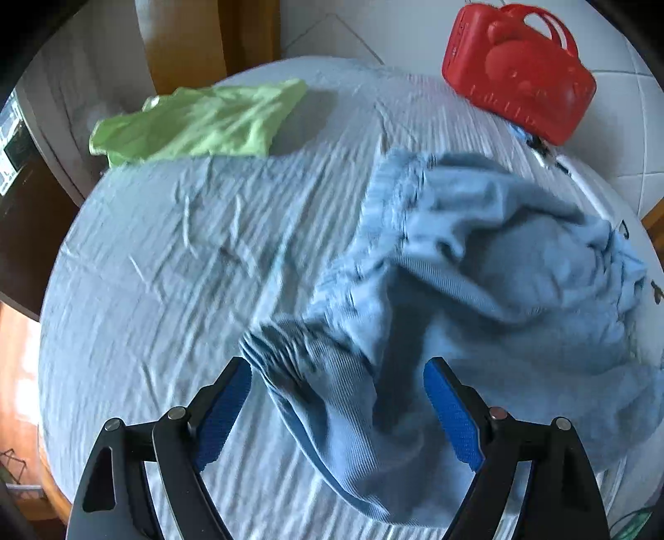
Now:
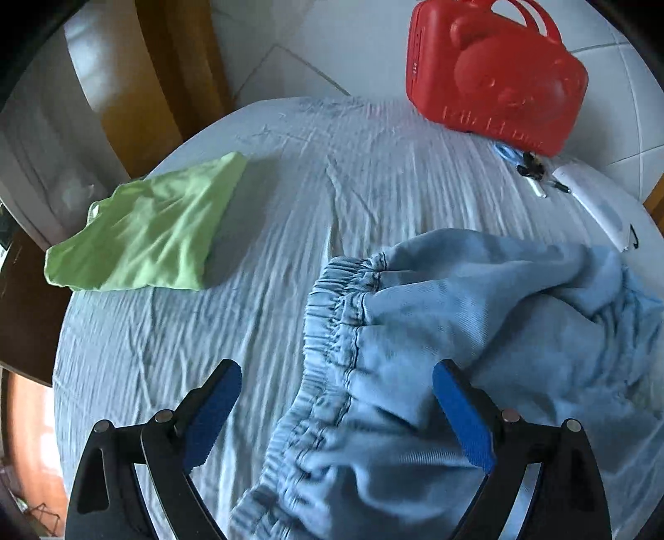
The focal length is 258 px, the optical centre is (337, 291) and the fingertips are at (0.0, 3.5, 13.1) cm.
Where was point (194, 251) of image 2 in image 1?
[265, 128]
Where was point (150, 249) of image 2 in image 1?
[219, 124]
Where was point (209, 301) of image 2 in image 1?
[273, 164]
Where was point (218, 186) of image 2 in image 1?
[288, 94]
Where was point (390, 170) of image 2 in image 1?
[427, 117]
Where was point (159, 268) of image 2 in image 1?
[226, 138]
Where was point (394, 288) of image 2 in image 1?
[443, 171]
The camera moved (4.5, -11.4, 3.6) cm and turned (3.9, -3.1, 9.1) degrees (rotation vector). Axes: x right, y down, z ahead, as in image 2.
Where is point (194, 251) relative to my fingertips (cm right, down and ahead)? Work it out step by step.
In image 1: (265, 128)
Lens distortion: too large to triangulate
Depth ≈ 22.1 cm
Right of the camera ≈ -14.0 cm
Down from the camera ≈ -3.9 cm
Offset = (right, down, depth) - fingertips = (-14.0, -3.9, 22.1) - (0.0, 3.5, 13.1) = (-14.0, -7.4, 9.0) cm
Between the fingers? no
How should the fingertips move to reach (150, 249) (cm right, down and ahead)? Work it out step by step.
In image 1: (219, 124)
Lens distortion: too large to triangulate
Depth ≈ 22.7 cm
Right of the camera ≈ -20.6 cm
Down from the camera ≈ -4.7 cm
Offset = (right, down, depth) - fingertips = (-20.6, -4.7, 22.7) - (0.0, 3.5, 13.1) = (-20.6, -8.2, 9.6) cm
Between the fingers? no
